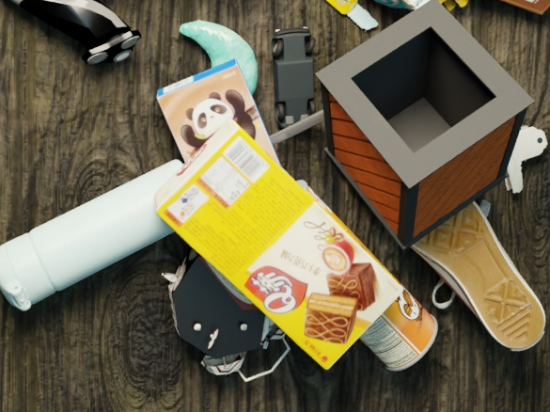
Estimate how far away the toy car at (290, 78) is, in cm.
91.1
